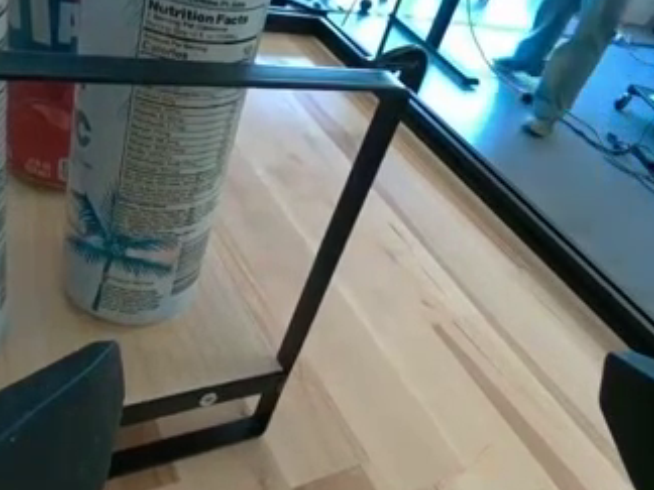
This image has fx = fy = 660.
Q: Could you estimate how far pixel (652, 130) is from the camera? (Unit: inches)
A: Approximately 138.3 in.
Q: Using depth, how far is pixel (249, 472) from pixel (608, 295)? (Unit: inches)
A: Approximately 11.9 in.
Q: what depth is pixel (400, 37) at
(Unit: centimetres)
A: Approximately 348.4 cm.
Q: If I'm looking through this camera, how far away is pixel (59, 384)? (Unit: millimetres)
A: Approximately 85 mm.
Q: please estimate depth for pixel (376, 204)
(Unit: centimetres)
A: Approximately 49.4 cm.
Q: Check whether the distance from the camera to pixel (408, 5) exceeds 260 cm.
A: Yes.
